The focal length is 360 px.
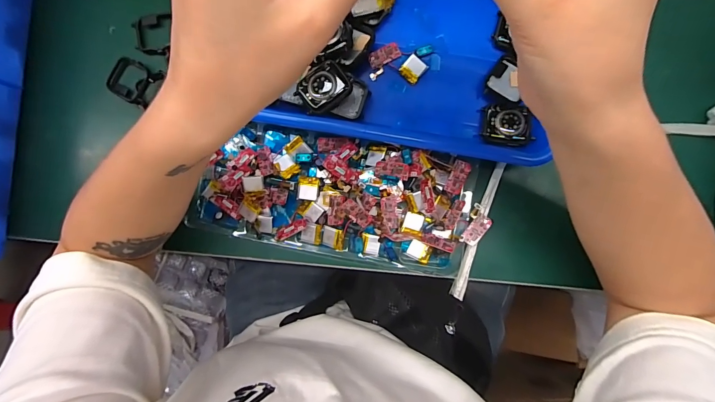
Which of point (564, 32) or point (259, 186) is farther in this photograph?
point (259, 186)

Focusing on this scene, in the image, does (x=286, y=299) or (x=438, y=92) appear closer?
(x=438, y=92)

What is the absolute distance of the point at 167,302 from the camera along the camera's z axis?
33.75 inches

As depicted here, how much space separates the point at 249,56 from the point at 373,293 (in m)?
0.368

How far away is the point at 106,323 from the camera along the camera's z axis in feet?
0.738

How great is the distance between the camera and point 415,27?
328 mm

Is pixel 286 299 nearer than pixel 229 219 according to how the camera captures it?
No

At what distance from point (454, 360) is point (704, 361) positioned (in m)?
0.227

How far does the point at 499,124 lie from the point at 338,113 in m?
0.140

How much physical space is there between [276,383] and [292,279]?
251 mm

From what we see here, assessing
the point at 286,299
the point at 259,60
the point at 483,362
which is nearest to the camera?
the point at 259,60

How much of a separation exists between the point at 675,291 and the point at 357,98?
0.273 m

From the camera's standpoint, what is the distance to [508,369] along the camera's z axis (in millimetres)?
763

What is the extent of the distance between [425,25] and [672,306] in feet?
0.949

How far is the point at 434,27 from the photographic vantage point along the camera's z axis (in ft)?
1.064

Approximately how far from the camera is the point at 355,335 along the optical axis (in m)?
0.390

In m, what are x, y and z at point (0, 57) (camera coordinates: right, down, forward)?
(-0.323, -0.130, 0.310)

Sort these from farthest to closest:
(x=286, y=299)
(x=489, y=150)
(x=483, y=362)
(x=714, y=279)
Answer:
(x=286, y=299)
(x=483, y=362)
(x=489, y=150)
(x=714, y=279)

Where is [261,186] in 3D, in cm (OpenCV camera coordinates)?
(-9.0, -1.4, 32.8)

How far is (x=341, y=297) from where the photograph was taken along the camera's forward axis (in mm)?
487

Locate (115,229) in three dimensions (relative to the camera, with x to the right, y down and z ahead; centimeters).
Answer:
(-16.6, 1.9, 23.8)

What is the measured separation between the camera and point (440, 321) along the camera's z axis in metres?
0.436

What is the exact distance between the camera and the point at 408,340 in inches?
17.24
